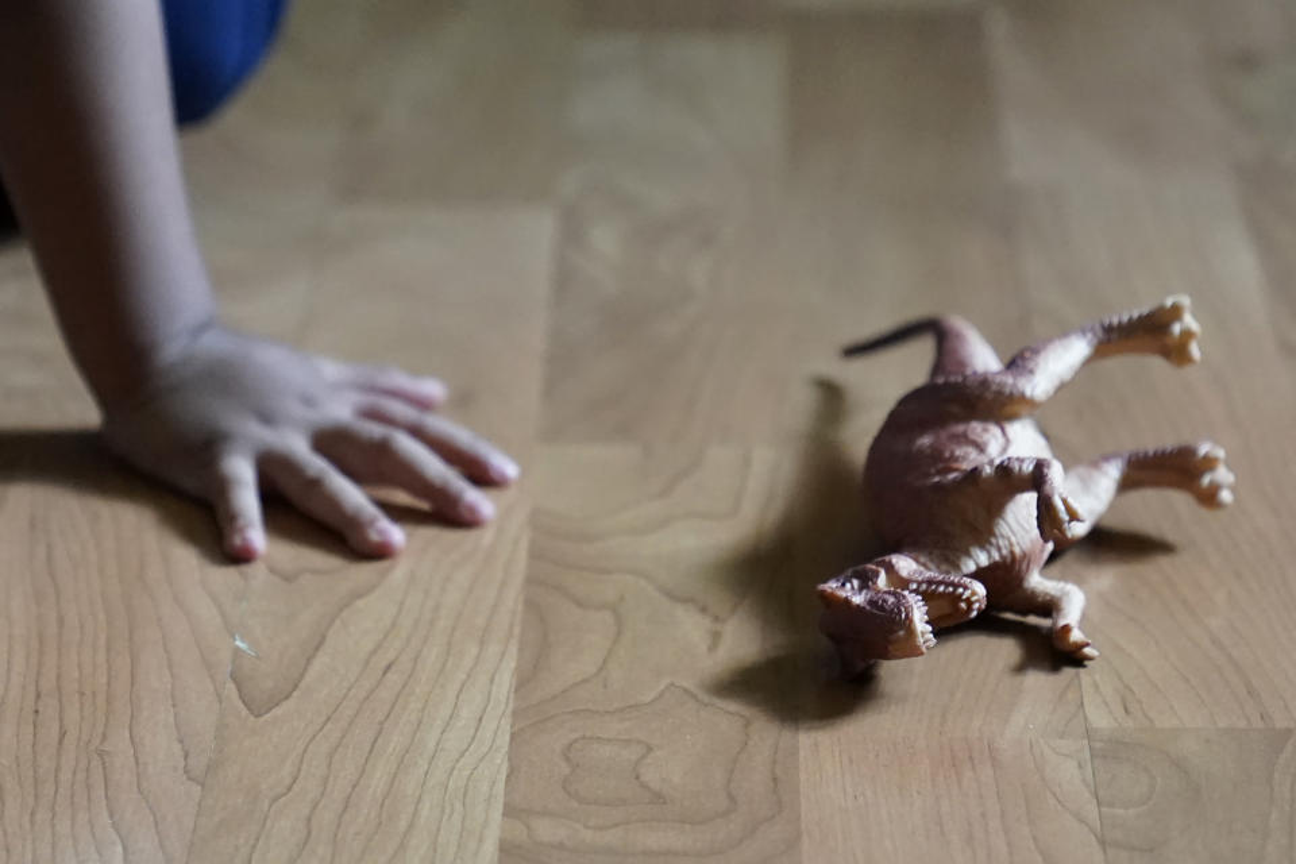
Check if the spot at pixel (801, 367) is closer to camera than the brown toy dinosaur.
nope
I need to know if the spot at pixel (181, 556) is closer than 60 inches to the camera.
yep
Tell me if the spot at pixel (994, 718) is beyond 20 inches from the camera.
yep
